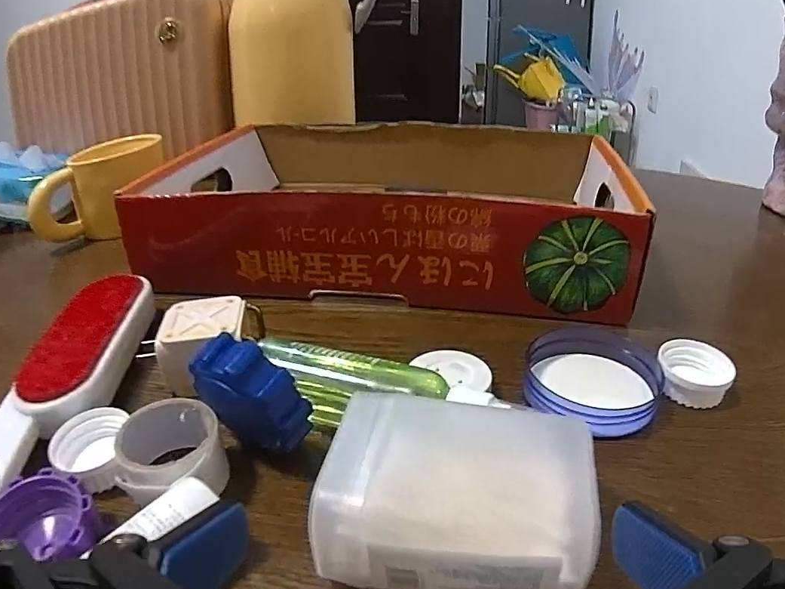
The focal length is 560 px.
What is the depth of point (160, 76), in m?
0.50
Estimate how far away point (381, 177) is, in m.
0.50
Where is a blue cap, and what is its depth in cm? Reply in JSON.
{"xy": [252, 394], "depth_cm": 19.0}
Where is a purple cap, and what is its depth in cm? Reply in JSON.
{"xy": [47, 510], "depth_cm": 17.8}
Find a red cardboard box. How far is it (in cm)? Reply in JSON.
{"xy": [424, 214], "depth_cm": 28.7}
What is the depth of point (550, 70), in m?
2.35
